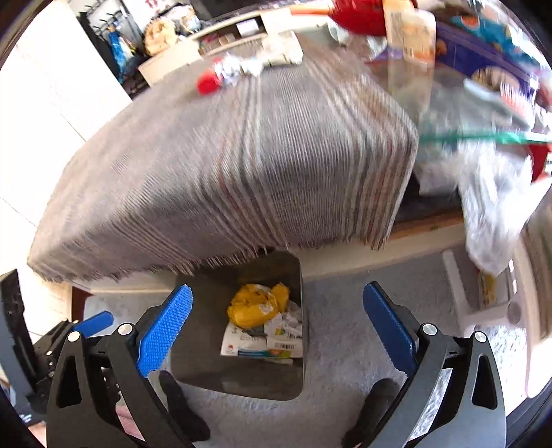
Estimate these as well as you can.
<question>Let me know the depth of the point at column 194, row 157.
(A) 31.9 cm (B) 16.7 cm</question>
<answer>B</answer>
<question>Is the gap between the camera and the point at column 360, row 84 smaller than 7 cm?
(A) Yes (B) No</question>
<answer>B</answer>
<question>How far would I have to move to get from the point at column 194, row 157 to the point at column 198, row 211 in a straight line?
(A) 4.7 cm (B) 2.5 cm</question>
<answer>A</answer>
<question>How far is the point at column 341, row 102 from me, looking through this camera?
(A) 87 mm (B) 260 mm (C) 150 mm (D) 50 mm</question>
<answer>C</answer>
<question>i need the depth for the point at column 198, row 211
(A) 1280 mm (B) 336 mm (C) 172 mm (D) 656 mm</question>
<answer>C</answer>
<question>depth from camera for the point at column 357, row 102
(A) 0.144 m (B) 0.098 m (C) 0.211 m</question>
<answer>A</answer>
